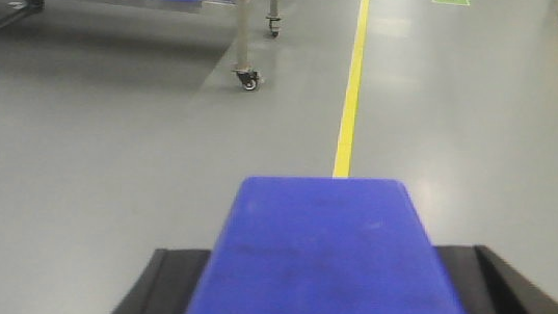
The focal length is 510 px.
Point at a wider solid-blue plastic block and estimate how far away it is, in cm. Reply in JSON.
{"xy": [324, 305], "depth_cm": 8.3}
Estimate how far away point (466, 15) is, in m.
3.40
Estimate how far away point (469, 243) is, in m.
1.55
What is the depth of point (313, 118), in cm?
215.0
